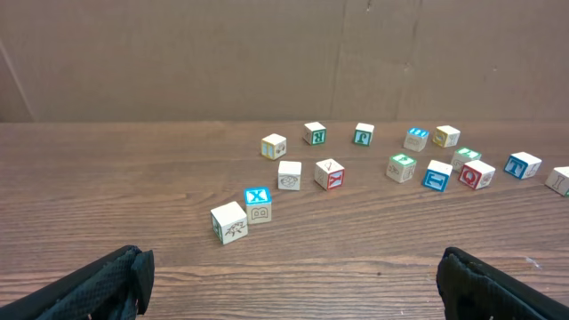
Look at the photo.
- the cube at <228, 214> grip opening: 0.038 meters.
- measured depth of the cube at <228, 214>: 0.315 meters.
